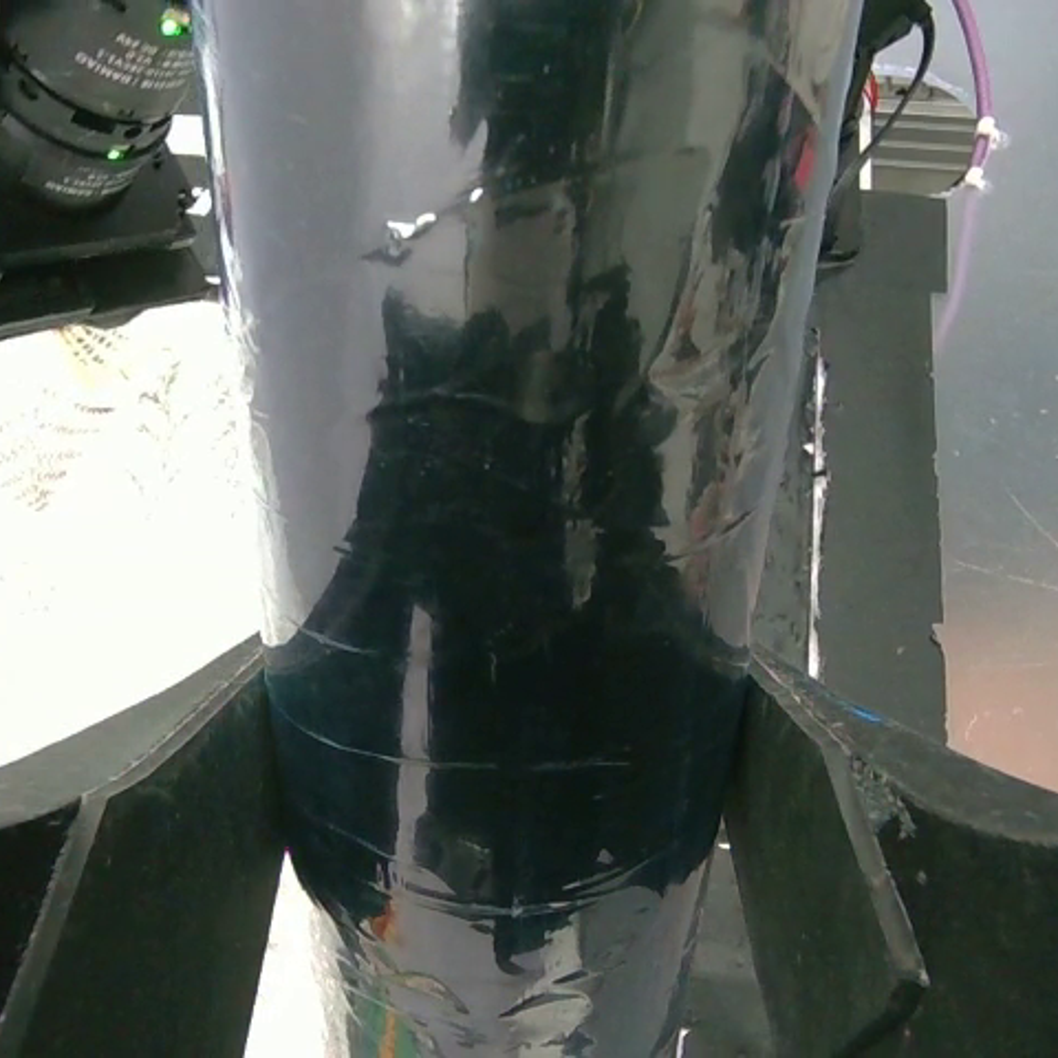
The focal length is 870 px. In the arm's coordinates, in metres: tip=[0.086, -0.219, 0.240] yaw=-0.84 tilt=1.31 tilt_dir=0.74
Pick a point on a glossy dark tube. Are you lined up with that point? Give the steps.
Glossy dark tube: pixel (523, 221)
Where the gripper would land, going straight down: (510, 641)
Offset right in the image ≈ 0.006 m
Offset up in the image ≈ 0.008 m
Image right, in the arm's axes = (cos(yaw), sin(yaw)) = (cos(-0.84), sin(-0.84)) = (0.667, -0.745)
Image up, in the arm's axes = (-sin(yaw), cos(yaw)) = (0.745, 0.667)
Move = offset right · image right + offset up · image up = 0.006 · (0.667, -0.745) + 0.008 · (0.745, 0.667) = (0.010, 0.001) m
Goal = tip + move = (0.086, -0.219) + (0.010, 0.001) = (0.096, -0.218) m
Length of the move = √(0.010² + 0.001²) = 0.010 m
Lined up (within 0.02 m)? 0.010 < 0.02, so yes
